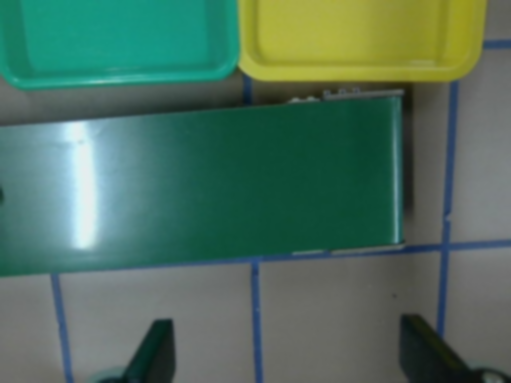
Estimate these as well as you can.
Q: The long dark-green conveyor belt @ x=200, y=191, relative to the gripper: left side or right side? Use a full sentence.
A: The long dark-green conveyor belt @ x=200, y=191 lies to the gripper's left.
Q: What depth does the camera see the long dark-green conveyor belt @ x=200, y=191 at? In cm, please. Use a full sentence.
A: Seen from the camera, the long dark-green conveyor belt @ x=200, y=191 lies at a depth of 37.0 cm.
